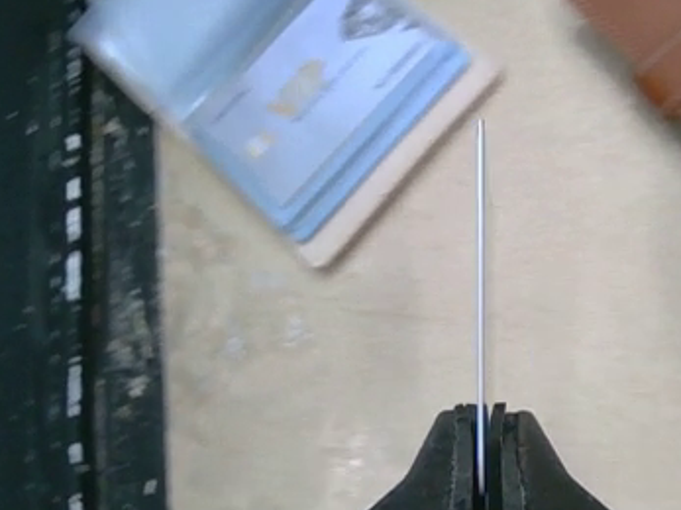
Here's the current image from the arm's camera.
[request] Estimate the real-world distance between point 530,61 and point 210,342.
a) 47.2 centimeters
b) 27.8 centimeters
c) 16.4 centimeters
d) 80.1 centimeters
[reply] c
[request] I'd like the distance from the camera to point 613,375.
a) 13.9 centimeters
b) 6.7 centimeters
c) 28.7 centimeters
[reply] c
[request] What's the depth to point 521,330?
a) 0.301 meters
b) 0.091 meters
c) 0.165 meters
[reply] a
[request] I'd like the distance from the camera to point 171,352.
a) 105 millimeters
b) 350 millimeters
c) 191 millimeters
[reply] b
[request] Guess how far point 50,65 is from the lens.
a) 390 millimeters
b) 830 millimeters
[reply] a
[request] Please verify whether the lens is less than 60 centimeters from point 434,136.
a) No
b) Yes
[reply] b
